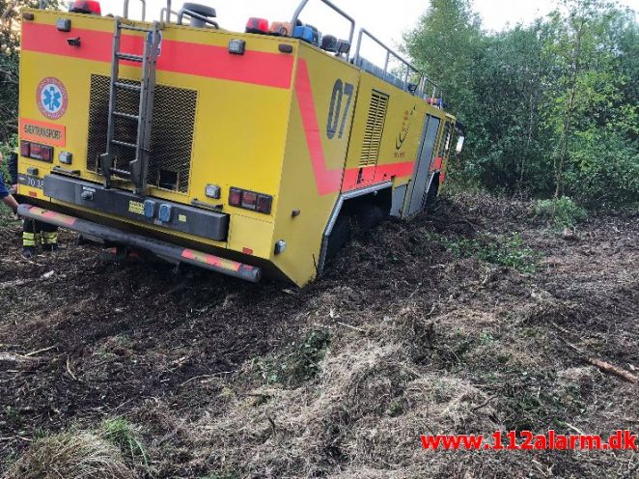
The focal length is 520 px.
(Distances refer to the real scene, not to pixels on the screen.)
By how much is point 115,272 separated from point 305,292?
1.99 meters

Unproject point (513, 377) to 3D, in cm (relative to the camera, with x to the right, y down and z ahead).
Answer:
(130, 92, 351)

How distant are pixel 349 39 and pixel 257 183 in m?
1.78

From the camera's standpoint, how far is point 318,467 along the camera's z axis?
265 cm

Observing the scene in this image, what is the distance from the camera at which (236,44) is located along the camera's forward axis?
13.3 feet

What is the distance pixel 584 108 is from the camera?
11438mm

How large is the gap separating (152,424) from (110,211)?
218 cm

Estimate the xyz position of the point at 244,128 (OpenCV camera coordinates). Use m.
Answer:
(-0.60, -0.89, 4.21)

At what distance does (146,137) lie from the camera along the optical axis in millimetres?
4336

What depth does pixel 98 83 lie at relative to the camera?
452 cm

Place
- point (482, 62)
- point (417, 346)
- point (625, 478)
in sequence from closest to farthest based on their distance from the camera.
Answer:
point (625, 478)
point (417, 346)
point (482, 62)

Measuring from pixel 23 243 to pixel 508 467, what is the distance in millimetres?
5557

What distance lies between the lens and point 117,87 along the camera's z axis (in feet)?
14.1

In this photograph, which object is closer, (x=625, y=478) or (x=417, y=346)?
(x=625, y=478)

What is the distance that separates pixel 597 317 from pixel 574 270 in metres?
2.24

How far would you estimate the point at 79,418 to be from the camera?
124 inches

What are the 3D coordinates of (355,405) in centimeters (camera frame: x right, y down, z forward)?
(21, 98, 310)

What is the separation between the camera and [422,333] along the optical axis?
388 centimetres

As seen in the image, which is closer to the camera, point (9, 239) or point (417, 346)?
point (417, 346)

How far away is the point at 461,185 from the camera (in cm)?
1781

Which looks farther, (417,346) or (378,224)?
(378,224)

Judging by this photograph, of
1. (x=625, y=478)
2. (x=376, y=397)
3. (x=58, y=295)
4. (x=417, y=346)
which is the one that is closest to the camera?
(x=625, y=478)

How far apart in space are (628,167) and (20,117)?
546 inches
